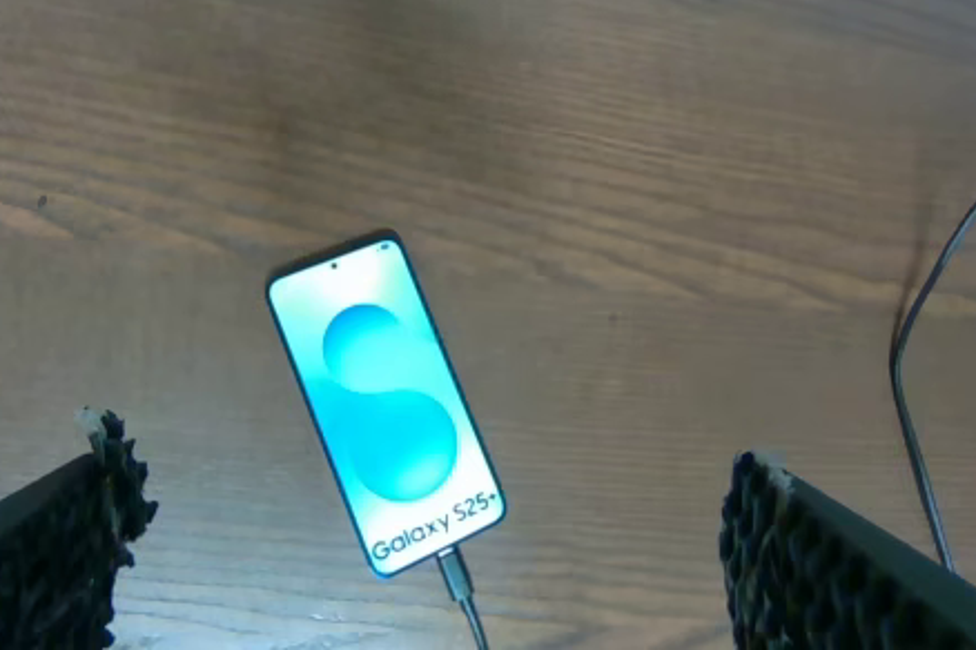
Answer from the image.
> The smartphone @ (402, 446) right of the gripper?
No
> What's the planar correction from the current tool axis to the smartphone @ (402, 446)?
16 mm to the left, 177 mm down
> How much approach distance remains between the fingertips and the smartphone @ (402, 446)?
213 mm
